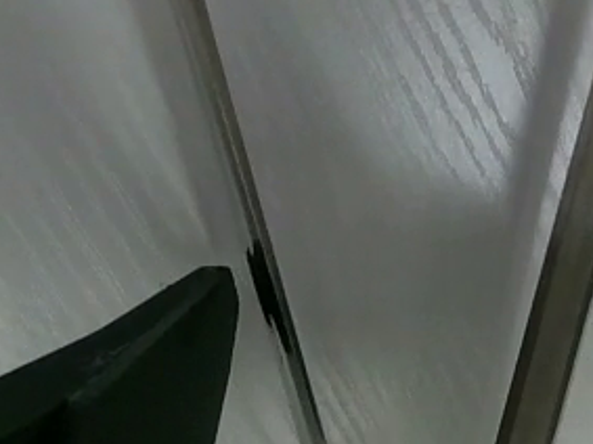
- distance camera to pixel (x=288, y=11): 14.7cm
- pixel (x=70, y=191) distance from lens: 15.2cm
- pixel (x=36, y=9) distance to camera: 14.4cm
